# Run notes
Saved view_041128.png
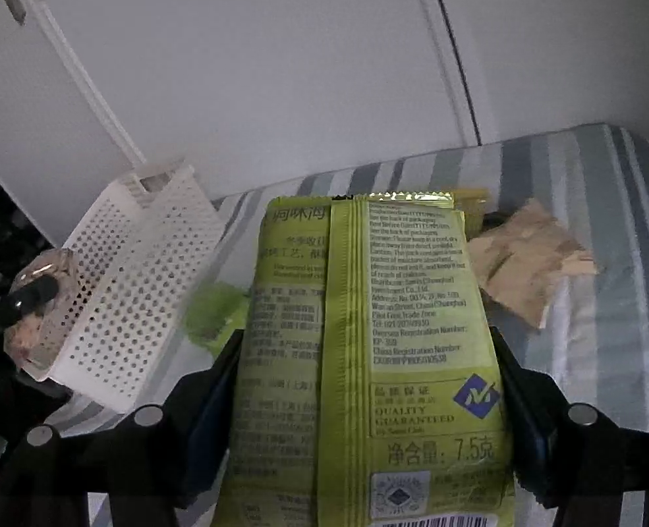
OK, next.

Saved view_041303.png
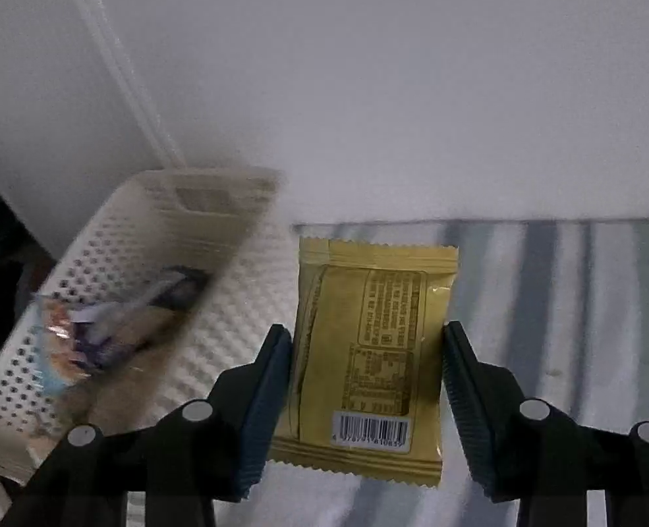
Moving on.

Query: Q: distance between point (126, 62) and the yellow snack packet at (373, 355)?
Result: 0.305 m
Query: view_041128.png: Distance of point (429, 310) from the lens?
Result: 0.096 m
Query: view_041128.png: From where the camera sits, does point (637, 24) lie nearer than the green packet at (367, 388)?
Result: No
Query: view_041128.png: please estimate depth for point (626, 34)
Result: 0.235 m
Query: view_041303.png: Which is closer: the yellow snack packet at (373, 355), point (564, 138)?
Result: The yellow snack packet at (373, 355)
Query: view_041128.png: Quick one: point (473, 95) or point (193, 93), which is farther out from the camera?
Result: Point (193, 93)
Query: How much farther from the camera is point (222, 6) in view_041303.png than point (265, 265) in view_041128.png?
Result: 0.112 m
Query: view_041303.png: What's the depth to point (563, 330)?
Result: 0.227 m
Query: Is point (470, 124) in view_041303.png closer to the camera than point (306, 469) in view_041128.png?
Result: No
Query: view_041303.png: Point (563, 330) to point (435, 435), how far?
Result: 0.182 m
